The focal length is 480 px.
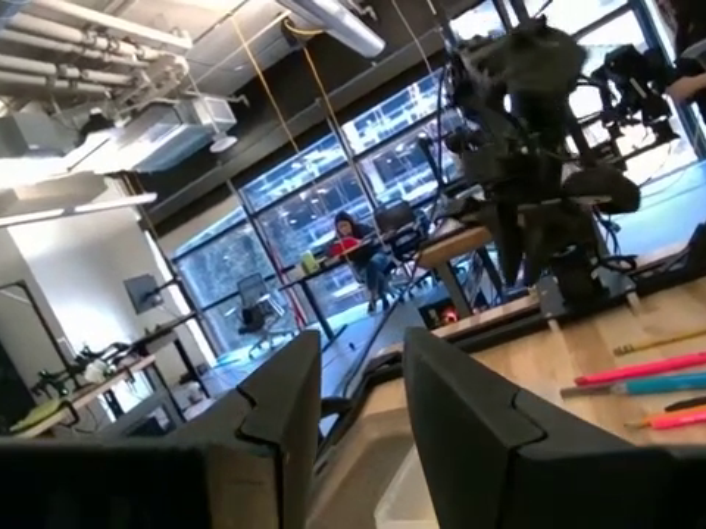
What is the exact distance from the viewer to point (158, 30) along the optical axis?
370.7 cm

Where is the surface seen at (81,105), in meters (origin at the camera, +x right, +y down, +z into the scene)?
(-2.317, -1.364, 3.906)

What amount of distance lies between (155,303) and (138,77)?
80.09 inches

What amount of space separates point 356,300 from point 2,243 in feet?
11.10

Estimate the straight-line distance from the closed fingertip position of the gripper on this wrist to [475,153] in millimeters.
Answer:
401

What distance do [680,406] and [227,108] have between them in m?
5.28

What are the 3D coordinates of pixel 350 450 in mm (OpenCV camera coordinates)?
(-4, 239, 610)

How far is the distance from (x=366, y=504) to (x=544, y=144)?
0.40 metres

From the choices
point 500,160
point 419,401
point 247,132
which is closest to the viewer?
point 419,401

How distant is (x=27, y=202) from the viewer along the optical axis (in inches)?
168.43

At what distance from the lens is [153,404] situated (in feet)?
11.26

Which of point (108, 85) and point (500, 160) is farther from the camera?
point (108, 85)

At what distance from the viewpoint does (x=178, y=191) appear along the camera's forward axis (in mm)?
5404

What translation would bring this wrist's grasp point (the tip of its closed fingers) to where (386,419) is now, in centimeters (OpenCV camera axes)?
(4.0, 18.4, 51.9)

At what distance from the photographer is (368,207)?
4849mm

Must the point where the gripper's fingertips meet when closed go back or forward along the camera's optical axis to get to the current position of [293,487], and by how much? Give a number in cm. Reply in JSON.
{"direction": "back", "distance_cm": 4.2}

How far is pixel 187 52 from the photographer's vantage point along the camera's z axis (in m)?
4.15

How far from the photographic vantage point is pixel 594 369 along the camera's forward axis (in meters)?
0.56

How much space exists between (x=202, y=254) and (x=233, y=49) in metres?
2.23

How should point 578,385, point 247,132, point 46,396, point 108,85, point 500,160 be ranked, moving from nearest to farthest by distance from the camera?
point 500,160
point 578,385
point 46,396
point 108,85
point 247,132

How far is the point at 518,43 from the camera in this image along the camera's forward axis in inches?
17.45

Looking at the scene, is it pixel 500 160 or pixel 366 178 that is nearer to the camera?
pixel 500 160

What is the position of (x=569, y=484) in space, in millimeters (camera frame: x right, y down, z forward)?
(22, 22, 49)

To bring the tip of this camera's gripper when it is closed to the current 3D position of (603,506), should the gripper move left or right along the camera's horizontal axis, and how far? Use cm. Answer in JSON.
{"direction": "right", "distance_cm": 2.0}

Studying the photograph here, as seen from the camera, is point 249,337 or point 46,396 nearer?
point 46,396

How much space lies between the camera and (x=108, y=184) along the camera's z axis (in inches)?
200.92

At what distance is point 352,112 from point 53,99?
8.726ft
